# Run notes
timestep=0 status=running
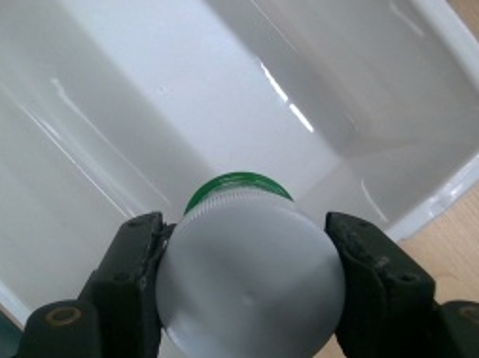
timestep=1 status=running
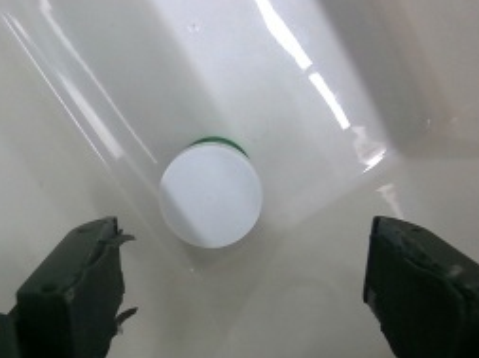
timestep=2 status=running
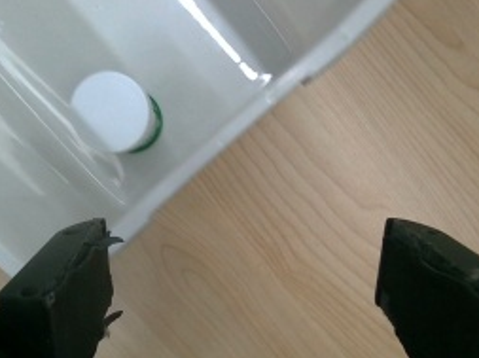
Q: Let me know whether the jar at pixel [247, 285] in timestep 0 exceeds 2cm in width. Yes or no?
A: yes
